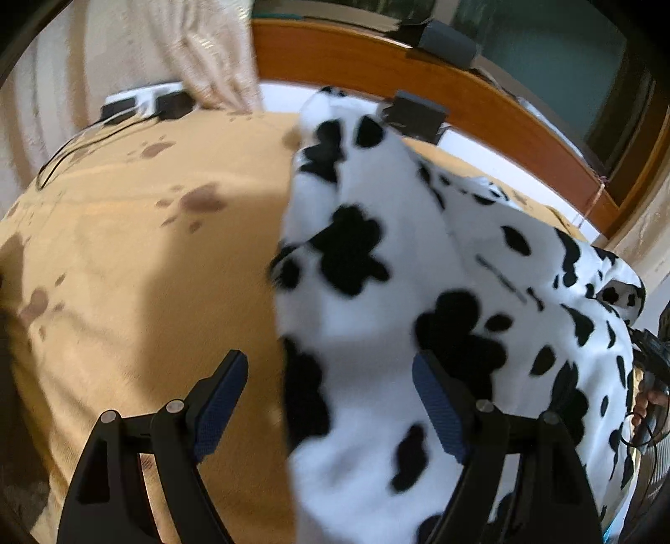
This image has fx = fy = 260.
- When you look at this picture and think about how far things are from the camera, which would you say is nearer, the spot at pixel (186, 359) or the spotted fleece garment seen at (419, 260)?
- the spot at pixel (186, 359)
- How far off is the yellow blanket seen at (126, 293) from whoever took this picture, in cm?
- approx. 13 cm
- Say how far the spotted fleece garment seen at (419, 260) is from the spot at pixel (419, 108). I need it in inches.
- approx. 12 in
